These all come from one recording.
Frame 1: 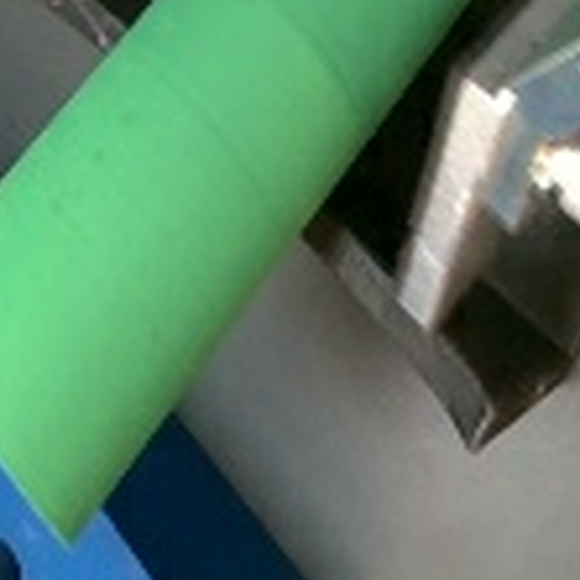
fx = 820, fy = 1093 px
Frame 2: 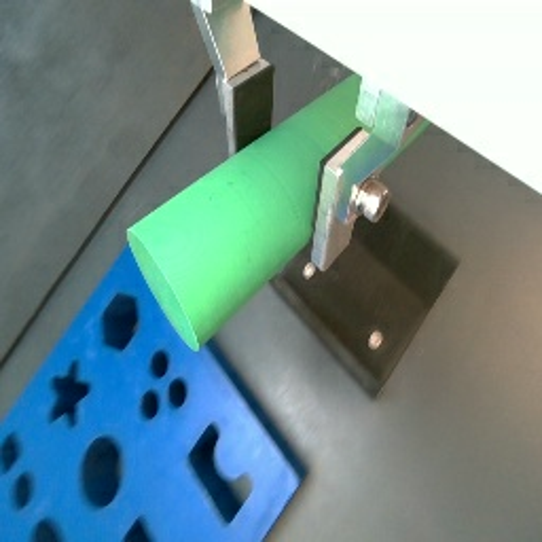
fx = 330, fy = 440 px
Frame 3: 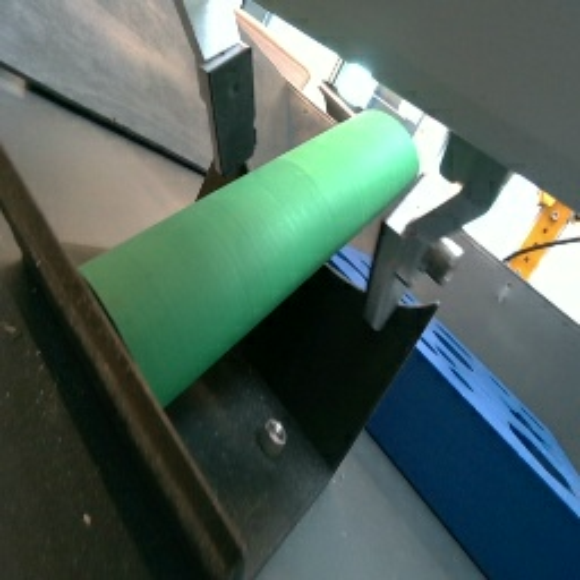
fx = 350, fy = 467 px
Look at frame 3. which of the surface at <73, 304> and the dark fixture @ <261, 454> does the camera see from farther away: the dark fixture @ <261, 454>
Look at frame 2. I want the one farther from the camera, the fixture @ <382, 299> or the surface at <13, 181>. the surface at <13, 181>
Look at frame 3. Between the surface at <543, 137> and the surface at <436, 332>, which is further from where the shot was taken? the surface at <436, 332>
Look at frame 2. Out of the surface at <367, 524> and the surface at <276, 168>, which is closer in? the surface at <276, 168>
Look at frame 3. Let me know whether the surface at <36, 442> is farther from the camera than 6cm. yes
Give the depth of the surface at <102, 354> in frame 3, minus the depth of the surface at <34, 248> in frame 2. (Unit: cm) -30.9cm
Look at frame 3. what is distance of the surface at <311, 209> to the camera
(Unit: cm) 13.6cm
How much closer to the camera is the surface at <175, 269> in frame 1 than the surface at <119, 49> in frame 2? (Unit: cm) 24.7cm
